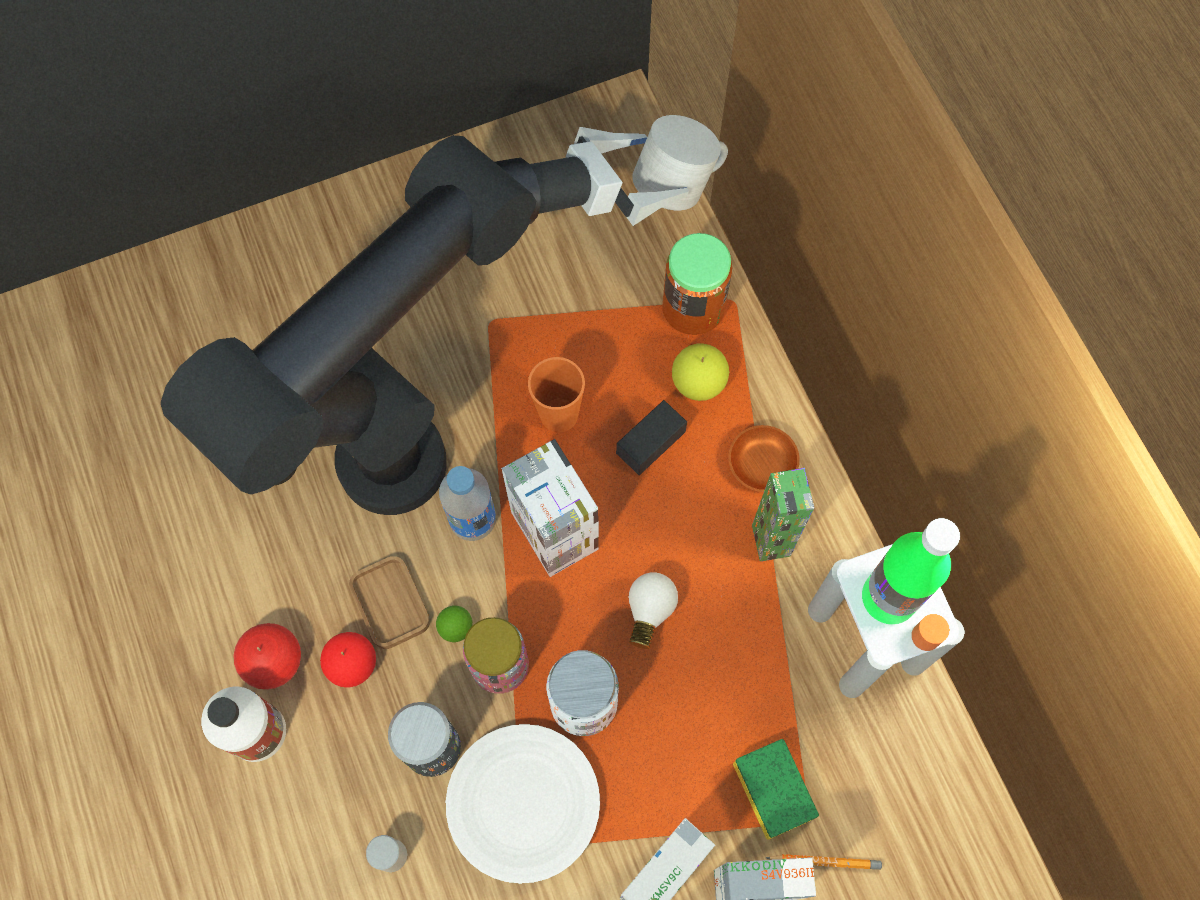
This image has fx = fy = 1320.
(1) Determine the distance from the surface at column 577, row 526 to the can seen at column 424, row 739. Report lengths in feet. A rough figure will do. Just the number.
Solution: 1
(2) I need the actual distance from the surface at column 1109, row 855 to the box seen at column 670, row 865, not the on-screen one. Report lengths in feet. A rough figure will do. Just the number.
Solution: 2
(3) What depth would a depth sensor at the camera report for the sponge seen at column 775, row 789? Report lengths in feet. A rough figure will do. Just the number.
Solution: 5
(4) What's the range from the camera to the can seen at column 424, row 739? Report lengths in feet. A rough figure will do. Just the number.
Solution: 5
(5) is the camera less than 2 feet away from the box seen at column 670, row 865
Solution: no
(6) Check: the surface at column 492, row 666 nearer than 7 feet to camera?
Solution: yes
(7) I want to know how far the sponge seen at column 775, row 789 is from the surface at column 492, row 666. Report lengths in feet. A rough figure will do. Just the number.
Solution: 1
